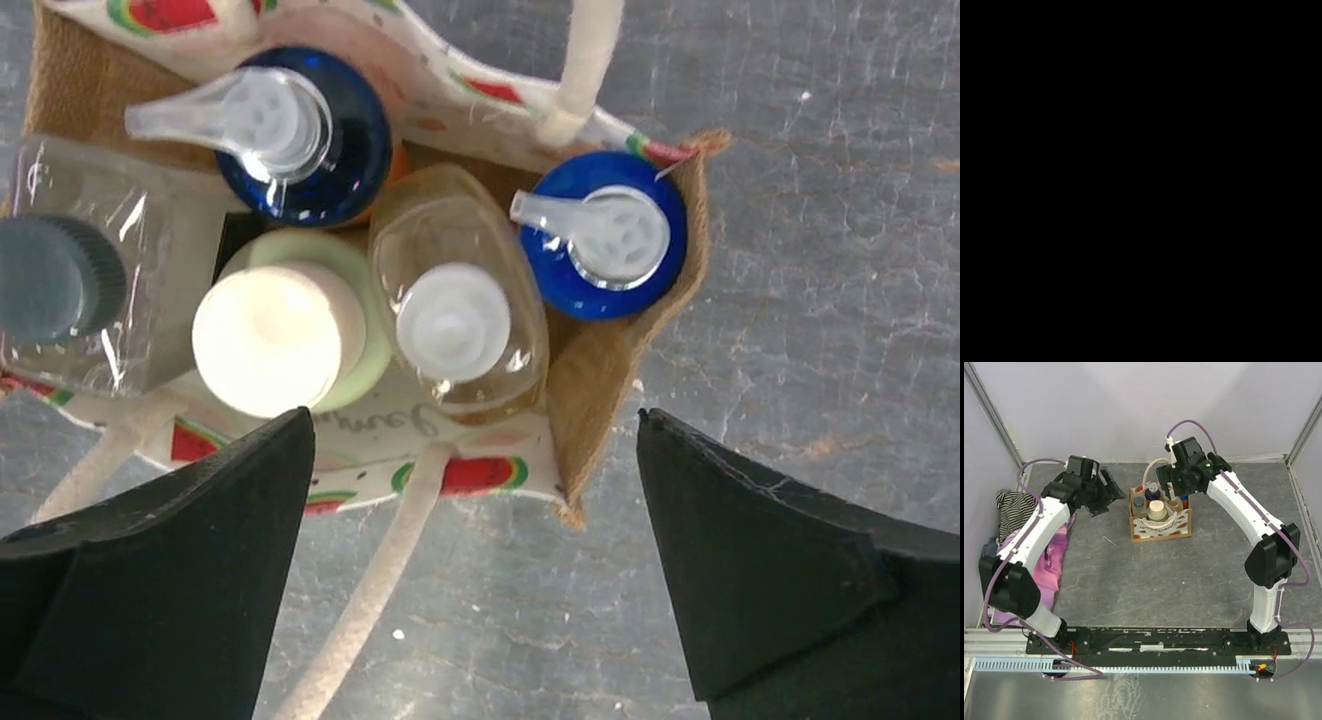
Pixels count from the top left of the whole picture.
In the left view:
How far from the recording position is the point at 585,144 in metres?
0.195

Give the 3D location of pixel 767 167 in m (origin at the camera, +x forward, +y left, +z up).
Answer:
(0.315, -0.156, 0.105)

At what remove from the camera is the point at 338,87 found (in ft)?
0.562

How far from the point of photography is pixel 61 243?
152 mm

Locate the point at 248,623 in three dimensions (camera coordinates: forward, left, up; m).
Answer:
(0.108, 0.043, -0.049)

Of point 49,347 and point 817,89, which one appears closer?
point 49,347

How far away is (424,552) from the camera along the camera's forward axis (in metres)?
0.371

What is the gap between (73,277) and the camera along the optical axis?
0.502 feet

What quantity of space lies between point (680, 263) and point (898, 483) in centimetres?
27.9

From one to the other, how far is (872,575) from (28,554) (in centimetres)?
9.0

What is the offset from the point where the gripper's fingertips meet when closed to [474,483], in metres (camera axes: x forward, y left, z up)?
(0.047, 0.000, -0.024)

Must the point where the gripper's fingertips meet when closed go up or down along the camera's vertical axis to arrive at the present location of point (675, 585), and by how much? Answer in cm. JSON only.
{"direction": "down", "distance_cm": 3.0}

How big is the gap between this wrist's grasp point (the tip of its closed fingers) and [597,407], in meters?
0.066

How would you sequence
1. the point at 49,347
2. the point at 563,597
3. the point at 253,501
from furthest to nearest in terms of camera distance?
the point at 563,597, the point at 49,347, the point at 253,501

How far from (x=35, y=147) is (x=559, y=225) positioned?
15.0cm

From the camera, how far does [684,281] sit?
183 millimetres

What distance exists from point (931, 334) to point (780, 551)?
33.9cm

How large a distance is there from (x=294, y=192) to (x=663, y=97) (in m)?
0.219

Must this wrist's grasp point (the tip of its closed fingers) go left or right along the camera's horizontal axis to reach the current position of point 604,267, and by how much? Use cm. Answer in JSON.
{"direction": "right", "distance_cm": 3.6}

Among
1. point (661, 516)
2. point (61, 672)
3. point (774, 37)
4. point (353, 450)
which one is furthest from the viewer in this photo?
point (774, 37)

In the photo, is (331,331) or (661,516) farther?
(331,331)

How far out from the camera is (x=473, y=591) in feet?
1.237

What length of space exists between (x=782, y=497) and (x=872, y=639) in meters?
0.030

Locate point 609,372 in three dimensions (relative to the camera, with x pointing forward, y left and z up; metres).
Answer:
(0.202, -0.045, -0.004)

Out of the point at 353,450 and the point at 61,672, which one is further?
the point at 353,450

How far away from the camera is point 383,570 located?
6.83 inches

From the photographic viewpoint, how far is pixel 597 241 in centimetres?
15.4
